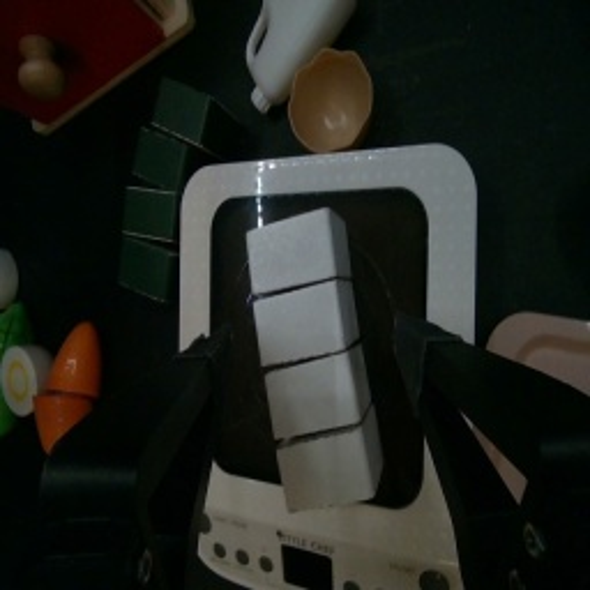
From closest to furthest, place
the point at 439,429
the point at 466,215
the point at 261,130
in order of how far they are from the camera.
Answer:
1. the point at 439,429
2. the point at 466,215
3. the point at 261,130

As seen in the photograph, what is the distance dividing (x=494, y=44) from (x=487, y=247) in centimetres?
7.8

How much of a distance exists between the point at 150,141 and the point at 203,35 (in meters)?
0.071

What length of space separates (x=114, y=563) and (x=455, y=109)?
0.204m

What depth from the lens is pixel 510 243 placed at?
7.15 inches

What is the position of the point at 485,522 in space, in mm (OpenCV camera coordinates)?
(53, 48, 101)

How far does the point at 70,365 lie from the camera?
0.857ft

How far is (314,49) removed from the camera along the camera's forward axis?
0.636 ft

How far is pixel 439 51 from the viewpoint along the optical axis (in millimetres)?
193

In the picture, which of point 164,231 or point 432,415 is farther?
point 164,231

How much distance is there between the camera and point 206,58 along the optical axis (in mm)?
244

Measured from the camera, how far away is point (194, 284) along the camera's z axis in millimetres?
215

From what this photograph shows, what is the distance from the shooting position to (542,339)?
0.563ft

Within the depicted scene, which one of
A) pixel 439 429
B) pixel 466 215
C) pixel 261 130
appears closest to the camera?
pixel 439 429

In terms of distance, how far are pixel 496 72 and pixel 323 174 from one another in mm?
97

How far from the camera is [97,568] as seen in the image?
65 mm

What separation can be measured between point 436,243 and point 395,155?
38 mm

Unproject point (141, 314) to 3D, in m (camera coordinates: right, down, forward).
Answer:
(-0.114, 0.012, 0.266)

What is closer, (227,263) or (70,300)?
(227,263)

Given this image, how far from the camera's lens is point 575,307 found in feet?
0.564

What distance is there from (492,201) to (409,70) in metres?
0.070

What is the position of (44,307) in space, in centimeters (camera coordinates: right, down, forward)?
(-21.4, 0.9, 30.4)

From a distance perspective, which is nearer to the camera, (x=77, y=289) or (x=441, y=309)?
(x=441, y=309)
